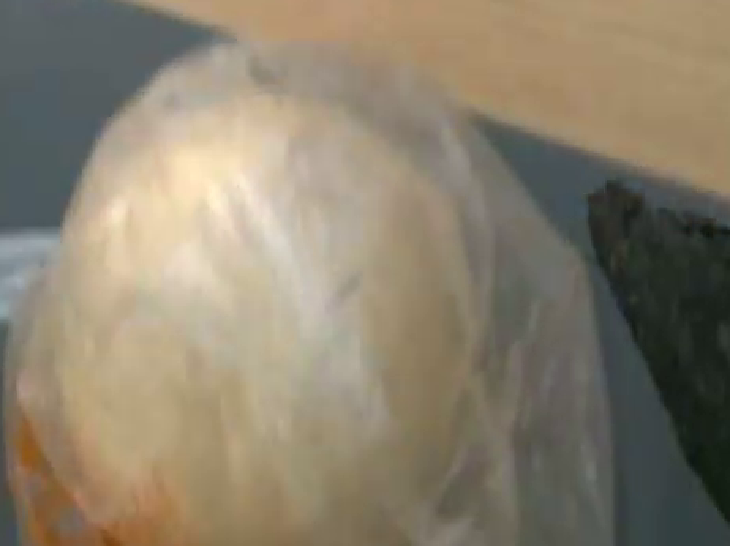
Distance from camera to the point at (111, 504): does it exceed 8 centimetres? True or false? true
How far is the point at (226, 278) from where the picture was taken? 10.9 centimetres
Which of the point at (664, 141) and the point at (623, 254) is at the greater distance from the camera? the point at (664, 141)
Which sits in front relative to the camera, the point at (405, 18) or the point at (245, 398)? the point at (245, 398)
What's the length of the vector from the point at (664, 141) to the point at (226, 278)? 14.8 centimetres
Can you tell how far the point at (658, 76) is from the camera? 23.3 centimetres
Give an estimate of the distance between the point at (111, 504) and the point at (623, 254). 8.2 centimetres
